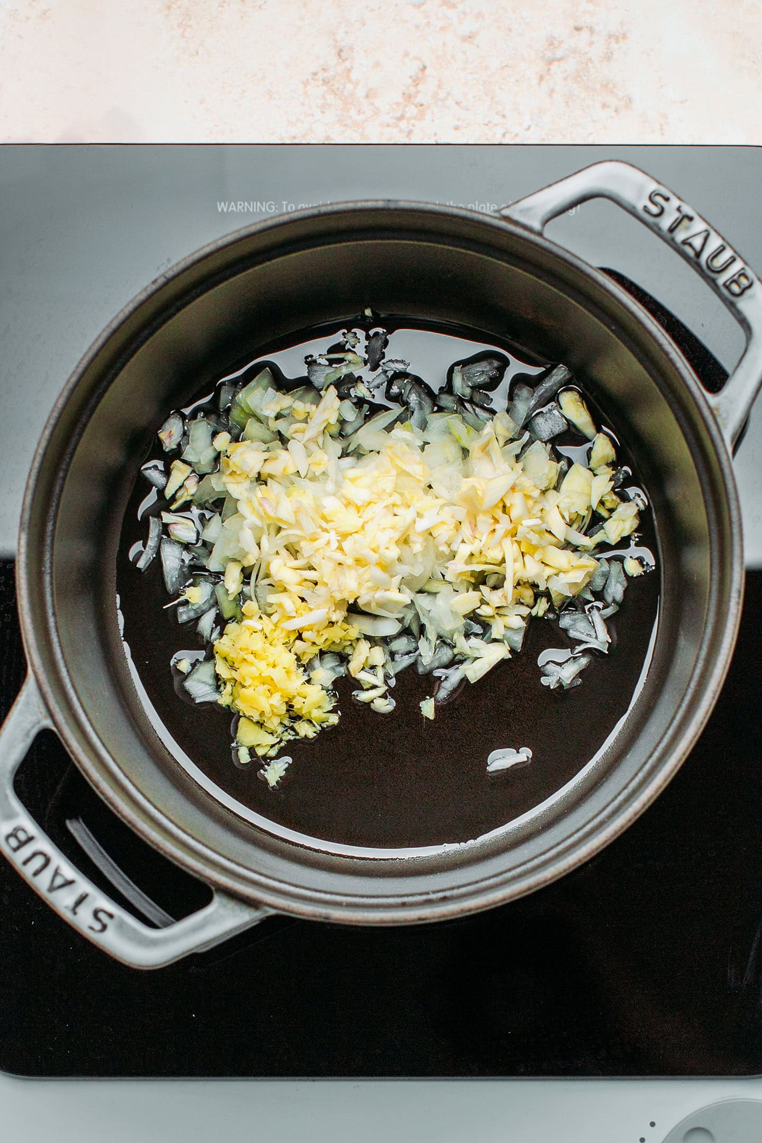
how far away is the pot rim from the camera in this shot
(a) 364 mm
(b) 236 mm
(a)
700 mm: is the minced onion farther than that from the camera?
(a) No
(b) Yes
(a)
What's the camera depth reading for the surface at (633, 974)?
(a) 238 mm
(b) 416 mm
(b)
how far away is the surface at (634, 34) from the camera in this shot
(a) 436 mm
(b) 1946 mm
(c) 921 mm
(a)
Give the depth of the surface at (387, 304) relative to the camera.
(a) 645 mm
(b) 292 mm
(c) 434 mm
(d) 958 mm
(c)
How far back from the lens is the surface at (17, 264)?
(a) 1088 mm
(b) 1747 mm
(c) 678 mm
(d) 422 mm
(d)
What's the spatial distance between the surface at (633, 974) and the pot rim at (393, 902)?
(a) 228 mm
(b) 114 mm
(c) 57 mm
(b)
